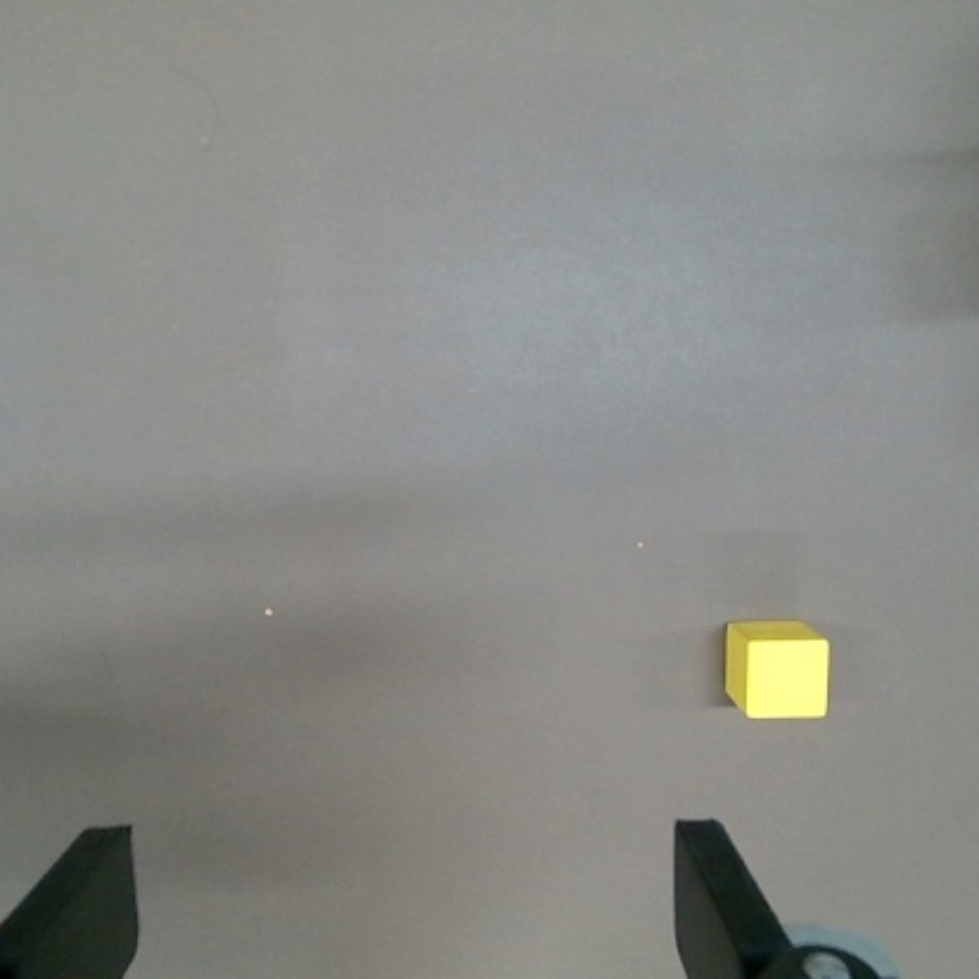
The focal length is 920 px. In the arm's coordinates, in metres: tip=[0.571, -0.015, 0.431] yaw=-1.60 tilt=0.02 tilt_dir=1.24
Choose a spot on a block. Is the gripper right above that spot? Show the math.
Block: pixel (778, 657)
Where the gripper would land: (457, 525)
Offset right in the picture ≈ 0.196 m
Offset up in the picture ≈ -0.077 m
Picture right, in the arm's axes = (cos(yaw), sin(yaw)) = (cos(-1.60), sin(-1.60)) = (-0.029, -1.000)
Picture up, in the arm's axes = (-sin(yaw), cos(yaw)) = (1.000, -0.029)
Move = offset right × picture right + offset up × picture up = 0.196 × (-0.029, -1.000) + (-0.077) × (1.000, -0.029) = (-0.083, -0.194) m
Target = tip + move = (0.571, -0.015) + (-0.083, -0.194) = (0.488, -0.209) m
Distance to move = √((-0.083)² + (-0.194)²) = 0.211 m
Lined up (within 0.02 m)? 0.211 ≥ 0.02, so no
